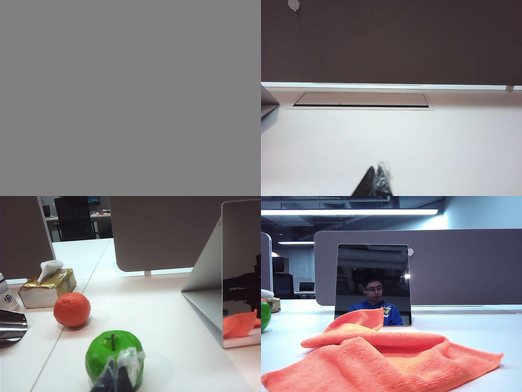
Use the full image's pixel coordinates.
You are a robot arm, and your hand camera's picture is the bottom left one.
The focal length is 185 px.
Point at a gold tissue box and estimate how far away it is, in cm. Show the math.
Position in the image: (46, 290)
Endpoints: (20, 298), (76, 282)
Size in the image = sqrt((76 - 20)**2 + (298 - 282)**2) = 58 px
Real size ~ 15.8 cm
Depth = focal length * real size / size in the image = 185 * 15.8 / 58 = 50.4 cm
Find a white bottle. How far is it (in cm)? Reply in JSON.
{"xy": [6, 298], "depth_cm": 45.9}
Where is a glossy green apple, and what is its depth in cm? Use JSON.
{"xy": [110, 352], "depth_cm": 23.6}
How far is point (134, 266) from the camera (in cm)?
60.8
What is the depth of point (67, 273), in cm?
54.0
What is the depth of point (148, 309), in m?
0.45
